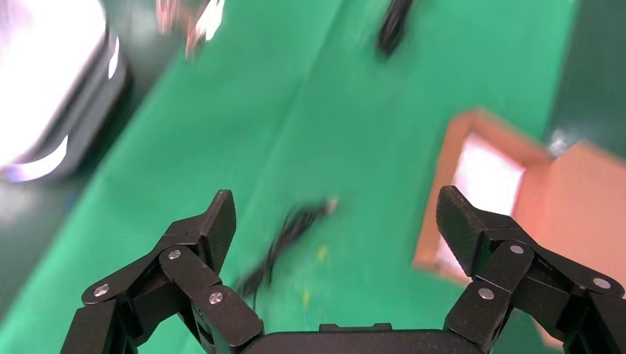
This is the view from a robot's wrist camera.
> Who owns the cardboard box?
The photo can't tell me who owns it.
> Depth of the box at pixel x=501, y=184 from the viewer?
52.4 cm
> Estimate the distance from the camera to point x=193, y=56.
39.0 cm
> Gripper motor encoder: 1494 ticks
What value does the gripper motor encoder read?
1494 ticks
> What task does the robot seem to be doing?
It seems to be picking up items from the table, perhaps cables to put in a box, though nothing is held yet.
> checking depth order, point x=108, y=151 or point x=417, y=47 nearer the camera?
Point x=108, y=151
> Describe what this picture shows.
A blurry view past two black gripper fingers shows a green surface with dark bundled cables, an open orange-brown box and a rounded object with a bright top at the upper left.
